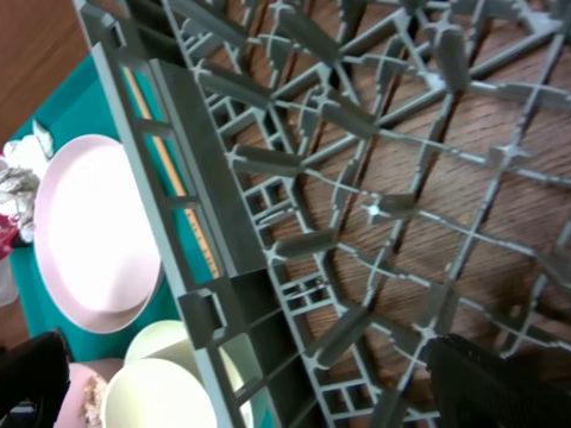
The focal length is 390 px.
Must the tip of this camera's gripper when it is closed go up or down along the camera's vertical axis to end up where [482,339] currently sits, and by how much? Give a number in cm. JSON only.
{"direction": "down", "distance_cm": 3.5}

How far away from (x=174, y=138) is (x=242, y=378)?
0.152 metres

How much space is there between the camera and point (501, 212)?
219mm

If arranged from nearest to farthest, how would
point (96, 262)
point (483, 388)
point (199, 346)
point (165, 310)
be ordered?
point (483, 388)
point (199, 346)
point (165, 310)
point (96, 262)

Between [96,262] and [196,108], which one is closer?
[196,108]

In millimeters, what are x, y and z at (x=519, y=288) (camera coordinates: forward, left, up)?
(217, -123, -40)

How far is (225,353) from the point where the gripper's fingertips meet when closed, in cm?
12.5

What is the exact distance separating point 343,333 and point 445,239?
8.2 centimetres

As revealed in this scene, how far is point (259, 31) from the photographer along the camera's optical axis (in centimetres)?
27.8

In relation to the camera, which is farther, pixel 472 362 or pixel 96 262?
pixel 96 262

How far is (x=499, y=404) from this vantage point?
7.5 centimetres

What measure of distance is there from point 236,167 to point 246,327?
0.096 meters

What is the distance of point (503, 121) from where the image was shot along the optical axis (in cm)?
21.6

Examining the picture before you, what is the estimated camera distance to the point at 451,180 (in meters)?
0.229

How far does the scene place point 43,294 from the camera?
0.417 metres

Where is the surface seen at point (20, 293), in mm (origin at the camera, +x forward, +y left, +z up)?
(418, 307, -92)

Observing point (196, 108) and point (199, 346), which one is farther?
point (196, 108)

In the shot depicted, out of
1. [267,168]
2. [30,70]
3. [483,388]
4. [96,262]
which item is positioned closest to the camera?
[483,388]

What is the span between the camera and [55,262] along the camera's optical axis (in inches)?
15.23

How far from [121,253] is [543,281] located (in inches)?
12.60

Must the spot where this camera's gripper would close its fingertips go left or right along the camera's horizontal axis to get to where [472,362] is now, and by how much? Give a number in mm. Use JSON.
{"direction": "right", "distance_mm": 47}

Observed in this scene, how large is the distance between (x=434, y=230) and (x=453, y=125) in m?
0.060

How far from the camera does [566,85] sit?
20.2cm

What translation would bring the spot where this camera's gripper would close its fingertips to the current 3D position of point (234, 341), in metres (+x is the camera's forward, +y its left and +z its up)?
(0.122, 0.019, -0.038)

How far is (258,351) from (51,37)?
40.5 centimetres

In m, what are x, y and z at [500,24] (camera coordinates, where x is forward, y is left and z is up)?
(0.214, -0.113, 0.101)

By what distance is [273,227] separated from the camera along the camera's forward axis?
277 millimetres
